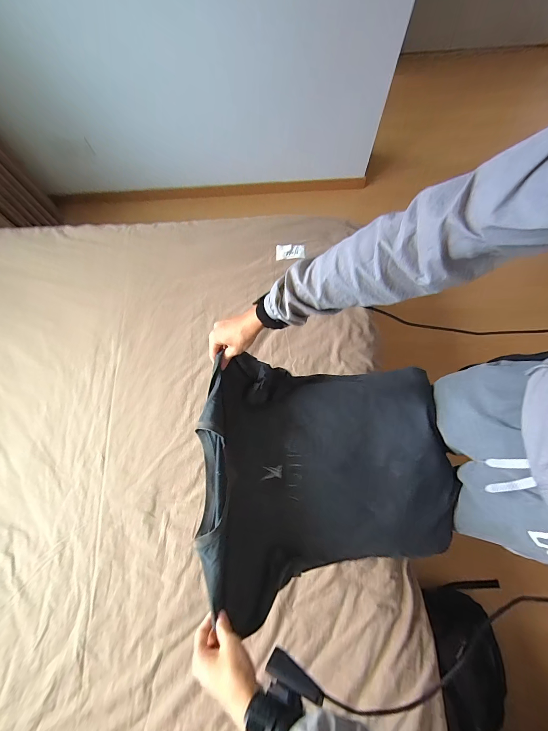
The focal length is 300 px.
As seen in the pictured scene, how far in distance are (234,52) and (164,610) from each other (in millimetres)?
1690

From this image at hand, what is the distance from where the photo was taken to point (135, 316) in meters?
0.98

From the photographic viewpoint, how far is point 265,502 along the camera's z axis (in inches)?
23.79

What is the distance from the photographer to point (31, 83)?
1.26 meters

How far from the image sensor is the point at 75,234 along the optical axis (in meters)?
1.04

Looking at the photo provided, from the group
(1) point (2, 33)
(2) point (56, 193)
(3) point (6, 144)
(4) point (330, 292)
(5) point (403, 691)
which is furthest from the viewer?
(2) point (56, 193)

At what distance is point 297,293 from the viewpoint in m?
0.43

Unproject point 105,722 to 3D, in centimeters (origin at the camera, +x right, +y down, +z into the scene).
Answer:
(-36.4, 77.0, 64.6)

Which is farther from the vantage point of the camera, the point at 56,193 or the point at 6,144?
the point at 56,193

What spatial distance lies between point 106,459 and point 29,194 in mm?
1611

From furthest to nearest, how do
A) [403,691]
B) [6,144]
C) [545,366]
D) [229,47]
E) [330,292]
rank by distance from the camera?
[6,144] → [229,47] → [403,691] → [545,366] → [330,292]

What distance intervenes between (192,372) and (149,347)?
16.3 cm

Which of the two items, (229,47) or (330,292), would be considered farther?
(229,47)

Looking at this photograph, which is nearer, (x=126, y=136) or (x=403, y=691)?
(x=403, y=691)

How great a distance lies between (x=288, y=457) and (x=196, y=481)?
31.5 cm

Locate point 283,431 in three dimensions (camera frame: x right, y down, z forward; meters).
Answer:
(0.020, 0.139, 0.629)

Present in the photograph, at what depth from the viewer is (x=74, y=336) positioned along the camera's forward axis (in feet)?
3.04

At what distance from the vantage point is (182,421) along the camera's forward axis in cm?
84.5

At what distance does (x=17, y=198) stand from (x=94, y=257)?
1.03m

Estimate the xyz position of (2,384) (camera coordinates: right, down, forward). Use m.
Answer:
(-0.810, 0.057, 0.893)

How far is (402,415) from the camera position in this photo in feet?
2.15

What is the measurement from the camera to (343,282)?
1.283ft

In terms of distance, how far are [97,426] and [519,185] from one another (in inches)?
38.34
